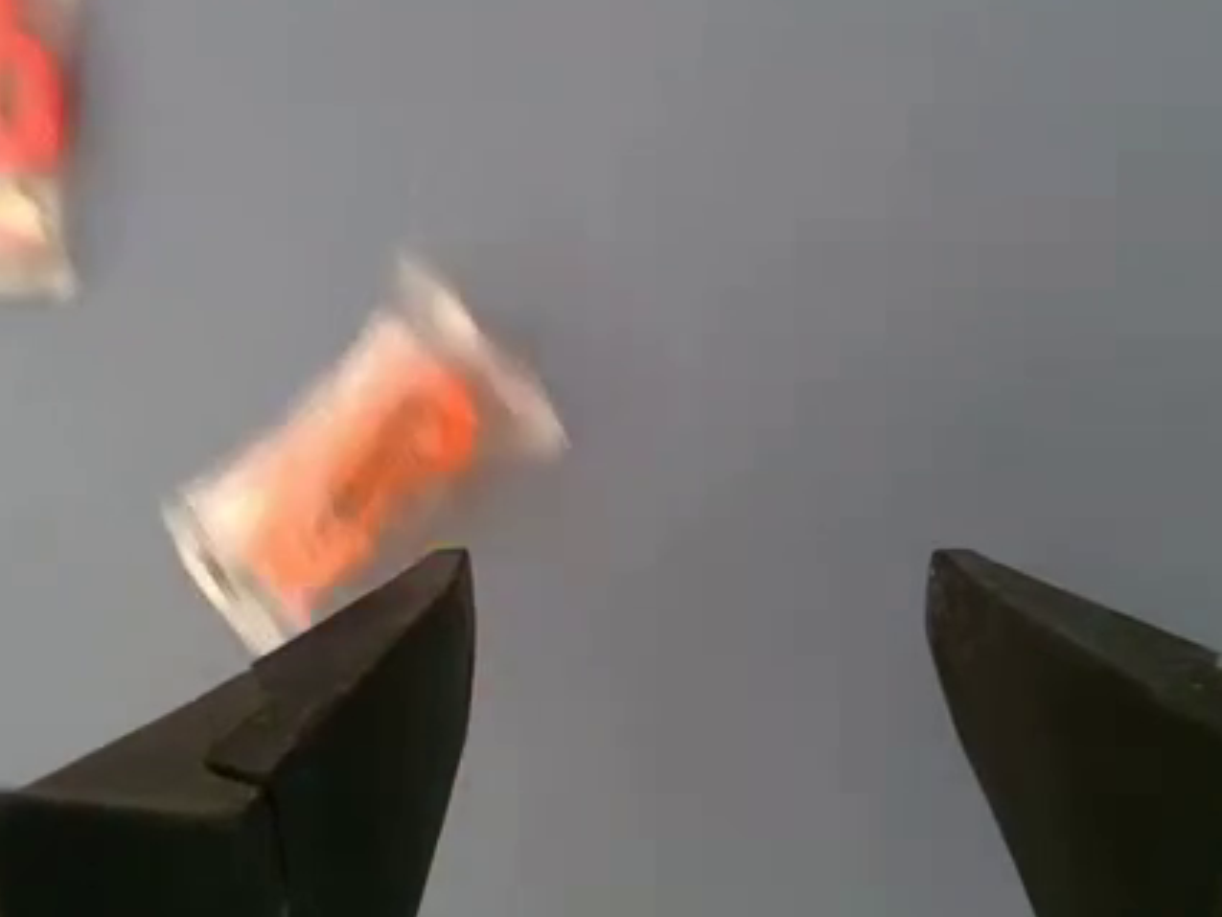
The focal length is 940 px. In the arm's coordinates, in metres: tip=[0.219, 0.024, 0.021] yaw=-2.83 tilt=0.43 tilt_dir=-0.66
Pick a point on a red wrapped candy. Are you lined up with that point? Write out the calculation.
Red wrapped candy: at (357, 467)
Spot straight below the gripper: (734, 578)
Offset right in the picture: about -0.056 m
Offset up in the picture: about 0.016 m
Picture right, in the arm's axes = (cos(yaw), sin(yaw)) = (cos(-2.83), sin(-2.83)) = (-0.952, -0.307)
Picture up, in the arm's axes = (-sin(yaw), cos(yaw)) = (0.307, -0.952)
Move = offset right * picture right + offset up * picture up = -0.056 * (-0.952, -0.307) + 0.016 * (0.307, -0.952) = (0.058, 0.002) m
Goal = tip + move = (0.219, 0.024) + (0.058, 0.002) = (0.277, 0.026) m
Distance to move = sqrt(0.058^2 + 0.002^2) = 0.058 m
Lined up (within 0.02 m)? 0.058 >= 0.02, so no
